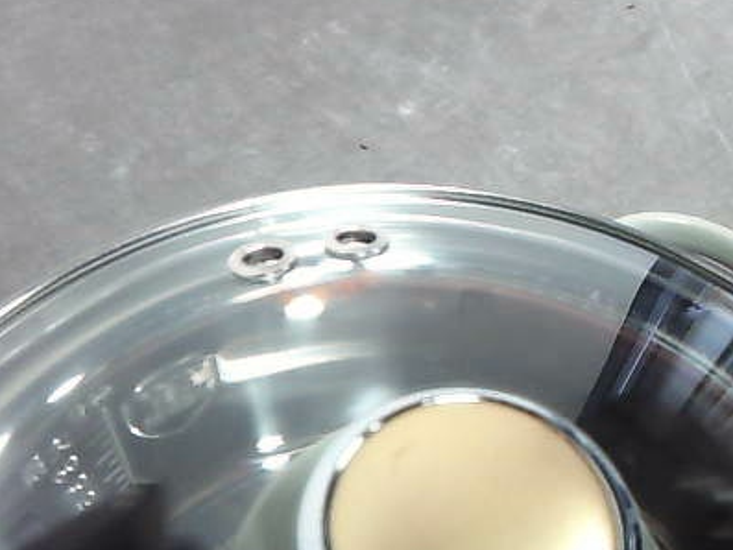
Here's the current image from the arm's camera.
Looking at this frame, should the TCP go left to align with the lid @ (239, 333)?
yes
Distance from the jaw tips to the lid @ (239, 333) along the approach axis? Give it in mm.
73
